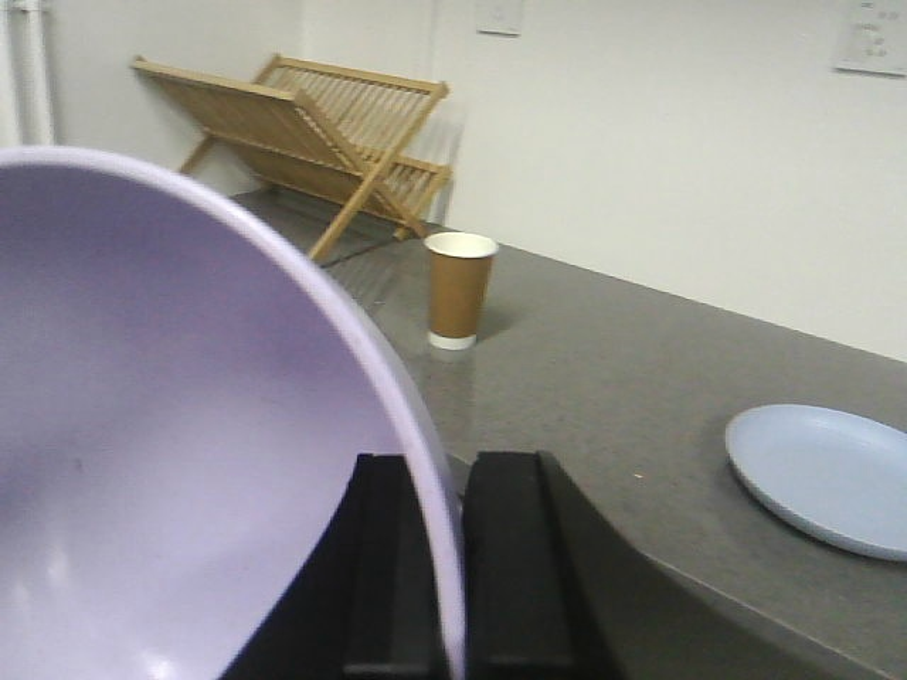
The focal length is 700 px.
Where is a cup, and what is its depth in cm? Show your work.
Location: (461, 255)
Edges: (461, 233), (461, 349)
Size in pixels = 349 - 233 = 116 px
Real size ~ 15.1 cm
Distance = focal length * real size / size in pixels = 700 * 15.1 / 116 = 91.1 cm
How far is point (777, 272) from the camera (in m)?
1.027
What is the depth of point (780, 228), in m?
1.009
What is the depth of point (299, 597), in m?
0.083
